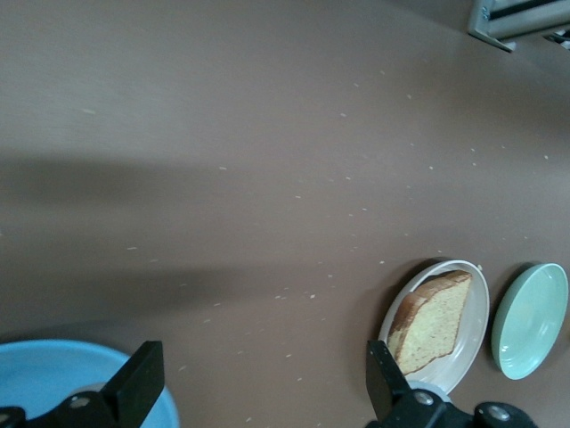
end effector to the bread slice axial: 9 inches
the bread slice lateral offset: right by 7 inches
